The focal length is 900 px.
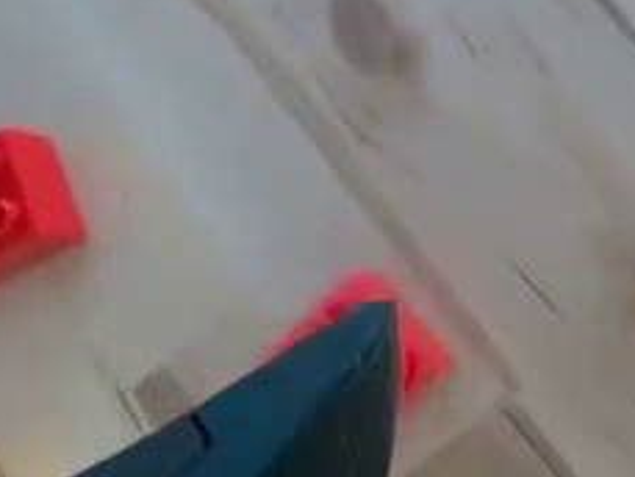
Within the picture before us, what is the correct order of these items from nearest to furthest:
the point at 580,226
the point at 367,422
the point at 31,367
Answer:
the point at 367,422 < the point at 580,226 < the point at 31,367

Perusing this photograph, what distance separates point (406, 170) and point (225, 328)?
65 millimetres

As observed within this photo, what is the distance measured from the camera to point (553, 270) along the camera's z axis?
222 mm

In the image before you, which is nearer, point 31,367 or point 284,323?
point 284,323

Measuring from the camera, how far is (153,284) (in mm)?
263

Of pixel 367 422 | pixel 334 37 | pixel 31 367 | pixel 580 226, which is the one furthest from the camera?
pixel 31 367

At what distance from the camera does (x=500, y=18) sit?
0.229m

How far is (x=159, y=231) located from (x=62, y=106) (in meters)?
0.048

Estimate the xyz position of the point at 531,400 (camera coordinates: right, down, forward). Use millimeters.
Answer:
(53, 41, 222)

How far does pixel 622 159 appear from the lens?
0.708 feet

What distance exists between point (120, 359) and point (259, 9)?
0.103 metres

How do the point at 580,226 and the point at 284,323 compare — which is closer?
the point at 580,226

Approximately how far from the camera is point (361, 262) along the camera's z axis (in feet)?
0.789

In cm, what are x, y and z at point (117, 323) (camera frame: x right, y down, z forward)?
(-5.2, 2.3, 26.6)

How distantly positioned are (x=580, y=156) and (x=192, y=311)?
113 mm

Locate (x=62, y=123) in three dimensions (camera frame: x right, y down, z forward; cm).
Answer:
(-7.0, -3.3, 27.6)

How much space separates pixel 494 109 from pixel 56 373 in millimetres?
141

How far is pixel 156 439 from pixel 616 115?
172 mm

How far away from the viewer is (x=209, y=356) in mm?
255

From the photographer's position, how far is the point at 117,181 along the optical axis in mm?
269

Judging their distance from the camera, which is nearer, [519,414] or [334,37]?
[519,414]

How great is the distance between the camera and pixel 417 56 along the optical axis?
237 millimetres

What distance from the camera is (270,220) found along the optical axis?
25.1 cm
